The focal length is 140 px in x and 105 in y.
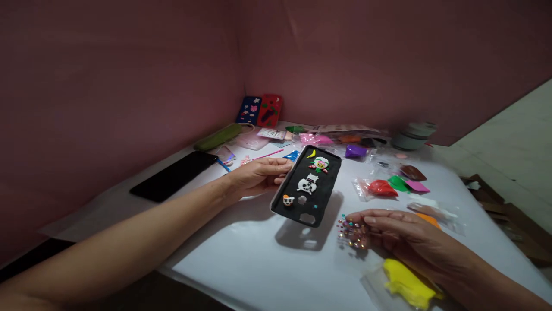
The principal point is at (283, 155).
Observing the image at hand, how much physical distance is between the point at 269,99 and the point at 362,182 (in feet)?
1.55

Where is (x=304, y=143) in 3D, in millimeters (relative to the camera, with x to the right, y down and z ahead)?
(65, -49, 422)

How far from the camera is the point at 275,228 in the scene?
217 millimetres

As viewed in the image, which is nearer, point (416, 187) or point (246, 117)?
point (416, 187)

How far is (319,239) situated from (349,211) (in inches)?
3.35

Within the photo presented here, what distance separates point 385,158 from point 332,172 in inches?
10.47

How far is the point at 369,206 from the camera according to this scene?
0.862 feet

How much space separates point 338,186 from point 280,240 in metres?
0.17

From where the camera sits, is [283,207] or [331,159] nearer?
[283,207]

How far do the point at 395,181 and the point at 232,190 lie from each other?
0.35 metres

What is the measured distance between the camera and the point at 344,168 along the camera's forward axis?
0.36 metres

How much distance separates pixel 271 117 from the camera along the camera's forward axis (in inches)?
20.48

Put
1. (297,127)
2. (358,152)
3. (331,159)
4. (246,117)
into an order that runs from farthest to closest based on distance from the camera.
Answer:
(246,117) → (297,127) → (358,152) → (331,159)

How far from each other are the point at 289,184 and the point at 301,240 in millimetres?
113

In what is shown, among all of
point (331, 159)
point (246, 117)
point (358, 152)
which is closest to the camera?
point (331, 159)

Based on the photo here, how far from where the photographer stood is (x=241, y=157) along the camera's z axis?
1.203 feet

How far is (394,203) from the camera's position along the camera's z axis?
273 mm

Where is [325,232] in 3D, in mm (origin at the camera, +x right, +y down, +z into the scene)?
(67, 163, 218)

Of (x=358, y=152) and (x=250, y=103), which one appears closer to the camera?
(x=358, y=152)

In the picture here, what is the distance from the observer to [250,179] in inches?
7.89

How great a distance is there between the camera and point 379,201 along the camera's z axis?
274 millimetres

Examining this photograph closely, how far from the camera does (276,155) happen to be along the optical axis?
376 millimetres

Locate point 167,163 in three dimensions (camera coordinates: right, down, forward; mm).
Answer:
(-268, 26, 316)
